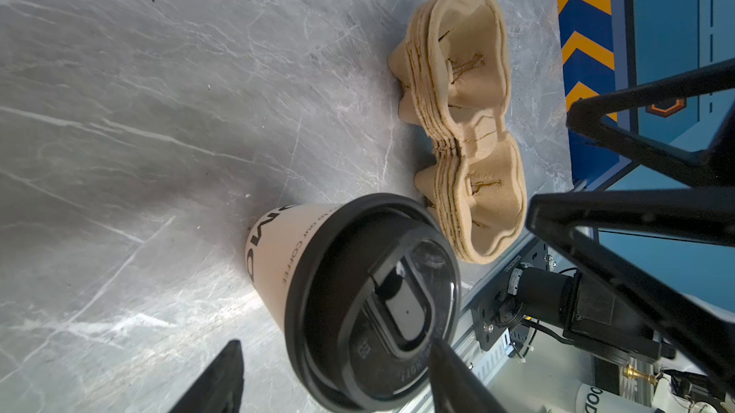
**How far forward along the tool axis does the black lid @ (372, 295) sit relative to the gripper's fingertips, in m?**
About 0.016 m

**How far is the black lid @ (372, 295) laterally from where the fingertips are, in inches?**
Right by 0.5 in

